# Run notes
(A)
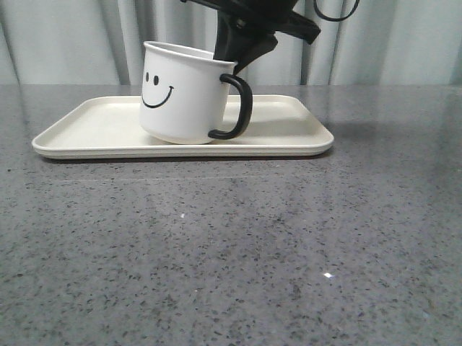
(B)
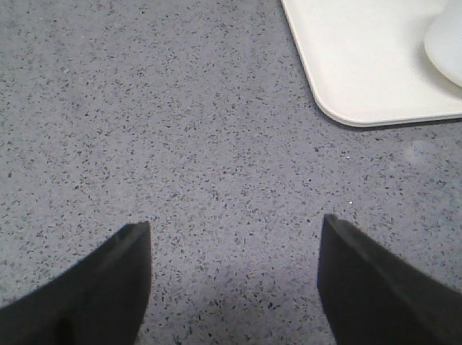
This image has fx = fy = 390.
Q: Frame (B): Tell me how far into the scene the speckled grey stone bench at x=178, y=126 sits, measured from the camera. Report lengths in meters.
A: Around 0.302 m.
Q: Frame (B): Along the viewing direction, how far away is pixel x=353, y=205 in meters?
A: Around 0.272 m.
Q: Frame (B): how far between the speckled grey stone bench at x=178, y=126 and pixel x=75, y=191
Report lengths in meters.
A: Around 0.088 m.
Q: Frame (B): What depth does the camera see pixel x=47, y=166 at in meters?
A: Around 0.280 m.
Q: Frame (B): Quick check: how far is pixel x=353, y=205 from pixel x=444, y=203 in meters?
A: Around 0.064 m.
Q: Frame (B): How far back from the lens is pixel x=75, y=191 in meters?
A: Around 0.270 m.
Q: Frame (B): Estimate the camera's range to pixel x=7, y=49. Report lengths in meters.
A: Around 0.338 m.
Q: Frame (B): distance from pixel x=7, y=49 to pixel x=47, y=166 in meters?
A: Around 0.133 m.
